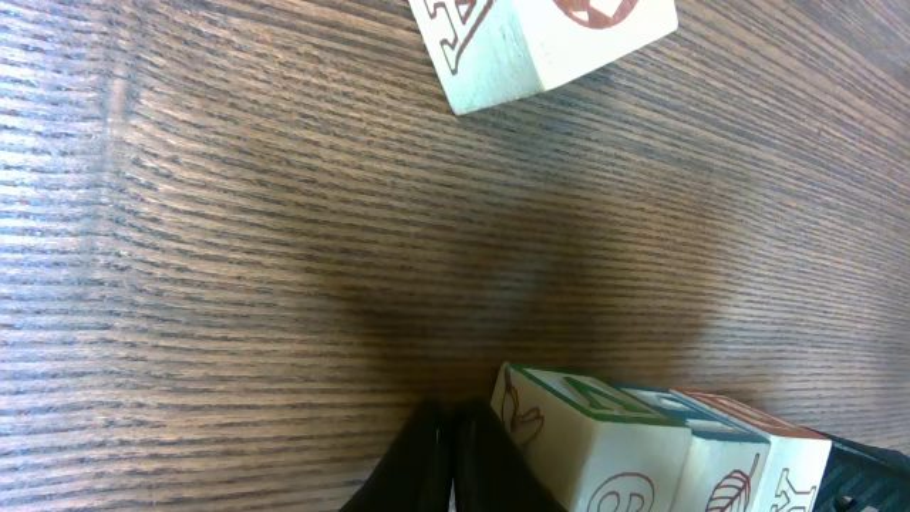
**Question:** Does the red leaf drawing @ (741, 484) lie closer than 3 centimeters to the tips of the claw? Reply YES or NO.
**Answer:** NO.

